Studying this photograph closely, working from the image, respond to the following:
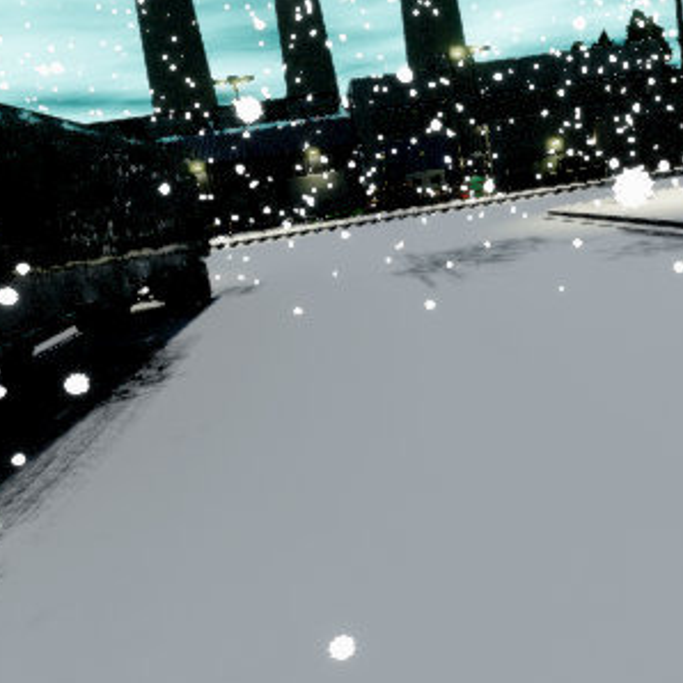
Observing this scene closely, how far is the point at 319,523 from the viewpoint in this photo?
18.4 feet

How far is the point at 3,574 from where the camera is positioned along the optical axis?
600 centimetres

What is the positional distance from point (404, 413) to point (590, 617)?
404cm

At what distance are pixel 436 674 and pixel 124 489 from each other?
4353mm

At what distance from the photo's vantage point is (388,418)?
768 cm

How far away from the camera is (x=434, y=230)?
31.4 meters

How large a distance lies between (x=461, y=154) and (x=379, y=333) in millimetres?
45891

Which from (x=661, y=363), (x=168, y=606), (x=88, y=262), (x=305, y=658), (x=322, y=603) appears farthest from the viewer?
(x=88, y=262)

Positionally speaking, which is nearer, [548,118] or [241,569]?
[241,569]

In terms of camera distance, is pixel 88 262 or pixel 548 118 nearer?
pixel 88 262

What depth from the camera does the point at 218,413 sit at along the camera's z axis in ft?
30.1

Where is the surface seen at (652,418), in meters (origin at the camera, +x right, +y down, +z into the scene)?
(2.76, 0.68, 6.18)

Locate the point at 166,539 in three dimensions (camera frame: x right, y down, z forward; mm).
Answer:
(-1260, 1473, 5950)

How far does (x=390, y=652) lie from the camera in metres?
3.92

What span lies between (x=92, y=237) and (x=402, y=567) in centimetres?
884

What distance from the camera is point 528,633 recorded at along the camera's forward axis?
12.5 ft

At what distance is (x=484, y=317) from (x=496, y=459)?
591cm

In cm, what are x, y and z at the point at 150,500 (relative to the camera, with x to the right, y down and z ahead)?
(-159, 136, 684)

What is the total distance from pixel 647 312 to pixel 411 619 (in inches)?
285

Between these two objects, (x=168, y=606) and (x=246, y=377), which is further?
(x=246, y=377)

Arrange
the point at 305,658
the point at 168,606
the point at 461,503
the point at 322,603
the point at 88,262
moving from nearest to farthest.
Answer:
1. the point at 305,658
2. the point at 322,603
3. the point at 168,606
4. the point at 461,503
5. the point at 88,262

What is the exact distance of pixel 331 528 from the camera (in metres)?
5.51

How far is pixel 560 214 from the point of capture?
26894 mm
